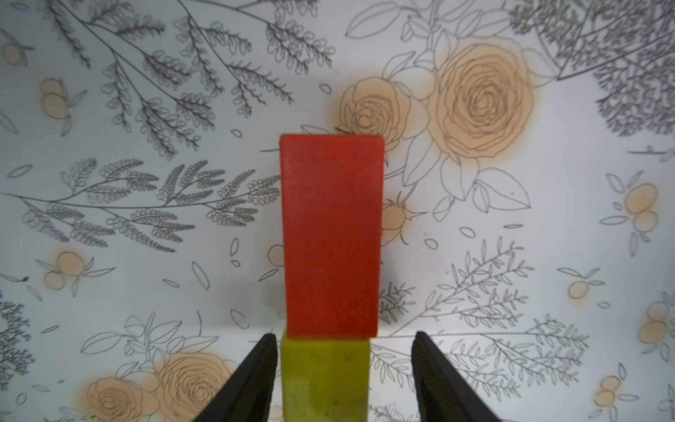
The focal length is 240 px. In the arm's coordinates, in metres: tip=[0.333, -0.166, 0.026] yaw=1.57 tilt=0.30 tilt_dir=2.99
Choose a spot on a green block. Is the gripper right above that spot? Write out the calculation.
Green block: at (324, 366)
Spot straight below the gripper: (341, 343)
Error right in the image ≈ -0.006 m
Error up in the image ≈ 0.005 m (measured in the arm's xy plane; from this camera angle, the point appears below the landing spot)
Image right, in the arm's axes = (cos(yaw), sin(yaw)) = (cos(1.57), sin(1.57)) = (0.001, 1.000)
Image up, in the arm's axes = (-sin(yaw), cos(yaw)) = (-1.000, 0.001)
Move = error right * image right + error up * image up = -0.006 * (0.001, 1.000) + 0.005 * (-1.000, 0.001) = (-0.005, -0.006) m
Goal = tip + move = (0.333, -0.166) + (-0.005, -0.006) = (0.328, -0.172) m
Length of the move = sqrt((-0.005)^2 + (-0.006)^2) = 0.008 m
Lined up (within 0.02 m)? 0.008 < 0.02, so yes
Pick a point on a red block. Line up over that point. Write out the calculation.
Red block: at (334, 305)
Spot straight below the gripper: (341, 343)
Error right in the image ≈ -0.002 m
Error up in the image ≈ 0.026 m
Image right, in the arm's axes = (cos(yaw), sin(yaw)) = (cos(1.57), sin(1.57)) = (0.001, 1.000)
Image up, in the arm's axes = (-sin(yaw), cos(yaw)) = (-1.000, 0.001)
Move = error right * image right + error up * image up = -0.002 * (0.001, 1.000) + 0.026 * (-1.000, 0.001) = (-0.026, -0.002) m
Goal = tip + move = (0.333, -0.166) + (-0.026, -0.002) = (0.307, -0.168) m
Length of the move = sqrt((-0.026)^2 + (-0.002)^2) = 0.026 m
Lined up already (within 0.02 m)? 0.026 >= 0.02, so no
